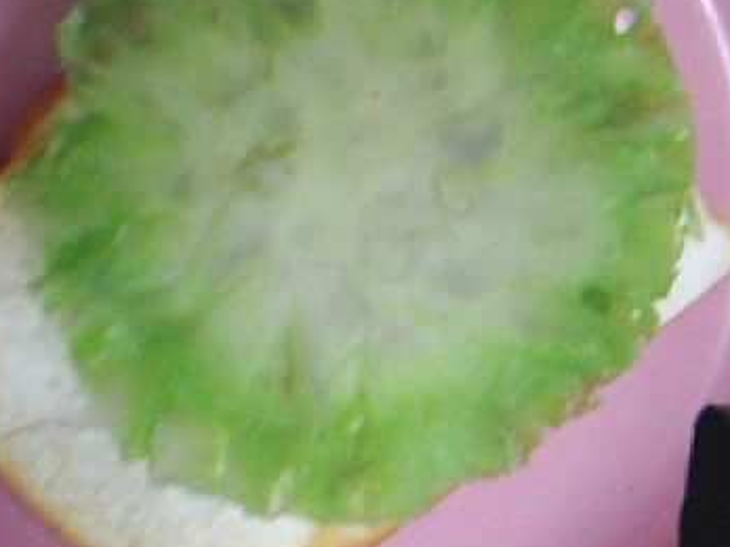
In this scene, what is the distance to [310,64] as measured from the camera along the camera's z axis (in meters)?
0.166

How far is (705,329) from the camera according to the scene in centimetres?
22.8

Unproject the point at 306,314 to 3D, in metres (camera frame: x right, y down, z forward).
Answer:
(-0.010, 0.007, 0.179)

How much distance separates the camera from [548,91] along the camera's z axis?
0.181 metres

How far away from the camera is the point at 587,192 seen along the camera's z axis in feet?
0.620

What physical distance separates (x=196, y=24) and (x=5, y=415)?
0.233 ft

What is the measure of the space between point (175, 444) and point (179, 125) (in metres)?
0.054

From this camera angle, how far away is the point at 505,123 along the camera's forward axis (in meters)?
0.181

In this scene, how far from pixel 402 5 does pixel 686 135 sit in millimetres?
59

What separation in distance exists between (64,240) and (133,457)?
40 mm

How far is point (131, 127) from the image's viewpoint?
15.8 centimetres

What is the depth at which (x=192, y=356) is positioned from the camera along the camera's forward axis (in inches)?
6.77

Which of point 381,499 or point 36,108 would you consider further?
point 381,499

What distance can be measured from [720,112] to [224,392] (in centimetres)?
11.8

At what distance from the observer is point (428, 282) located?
18.5 cm

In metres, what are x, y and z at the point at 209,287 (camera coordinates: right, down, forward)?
(-0.026, 0.002, 0.171)

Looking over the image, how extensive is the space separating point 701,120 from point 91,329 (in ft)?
0.426

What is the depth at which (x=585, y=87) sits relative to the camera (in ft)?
0.599

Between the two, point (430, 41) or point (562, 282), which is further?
point (562, 282)

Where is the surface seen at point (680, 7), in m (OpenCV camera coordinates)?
(0.062, -0.053, 0.207)

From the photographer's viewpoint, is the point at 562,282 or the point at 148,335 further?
the point at 562,282
